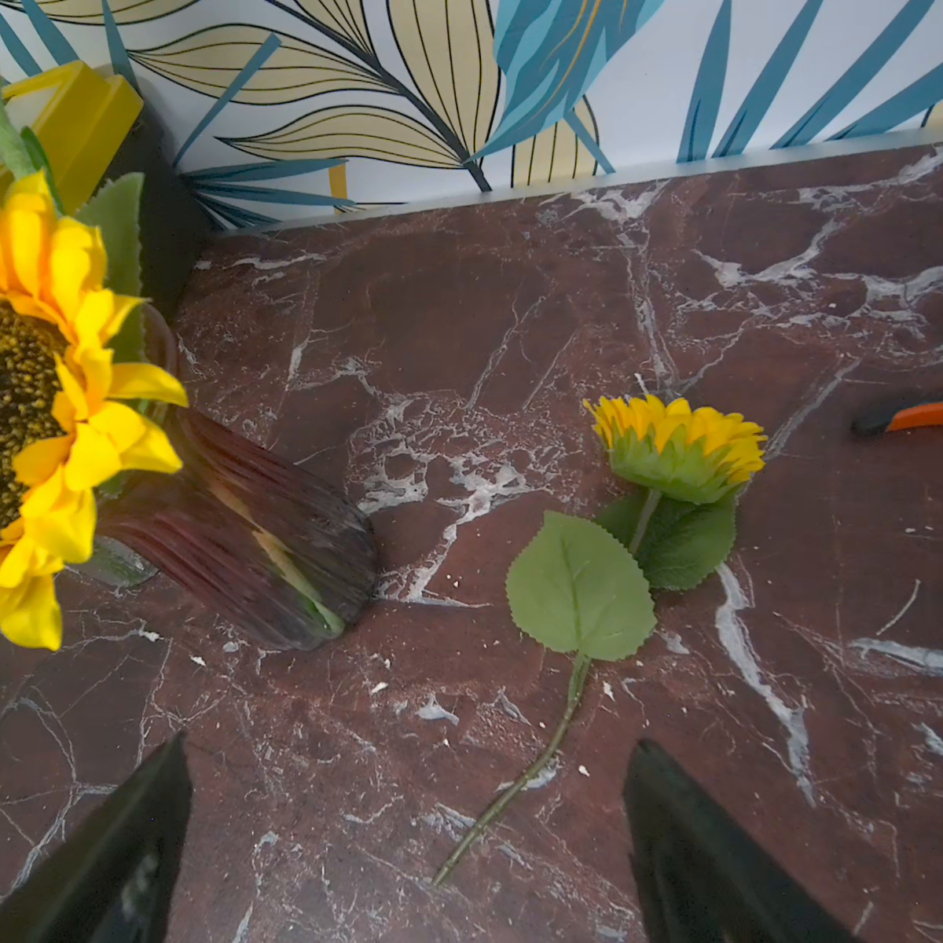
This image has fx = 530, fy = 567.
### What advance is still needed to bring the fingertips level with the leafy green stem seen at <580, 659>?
15.0 centimeters

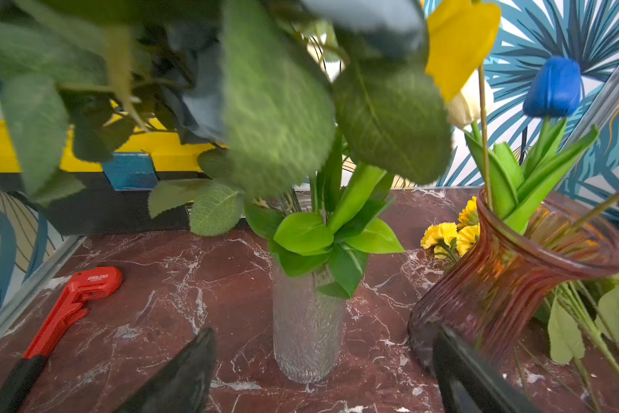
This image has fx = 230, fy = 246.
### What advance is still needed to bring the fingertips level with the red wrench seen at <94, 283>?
17.8 centimeters

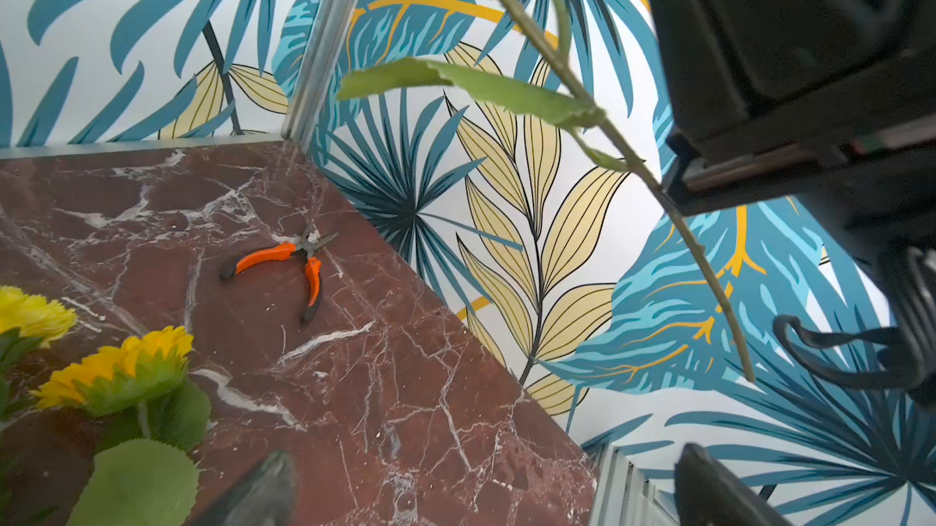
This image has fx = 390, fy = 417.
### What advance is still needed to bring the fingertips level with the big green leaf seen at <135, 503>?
9.4 centimeters

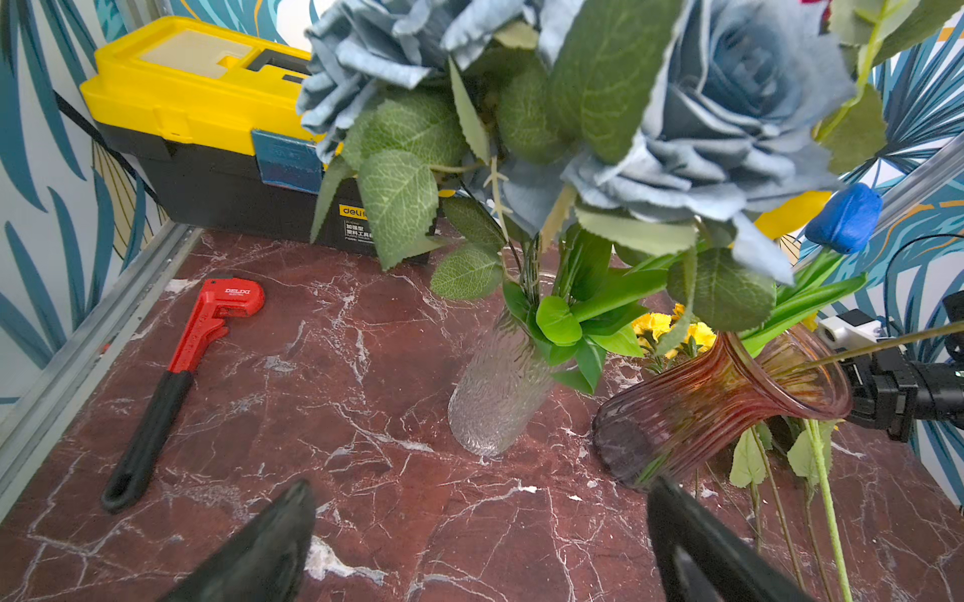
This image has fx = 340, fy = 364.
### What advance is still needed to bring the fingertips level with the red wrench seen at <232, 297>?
27.1 centimeters

